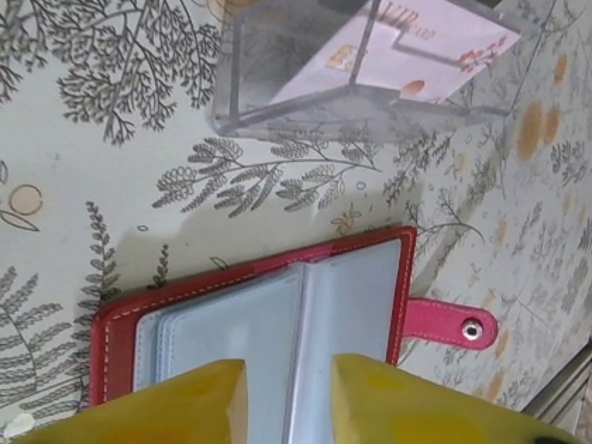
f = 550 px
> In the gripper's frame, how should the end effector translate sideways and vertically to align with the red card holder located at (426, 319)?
7.1 cm right / 10.9 cm down
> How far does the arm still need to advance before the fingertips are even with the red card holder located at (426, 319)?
14.8 cm
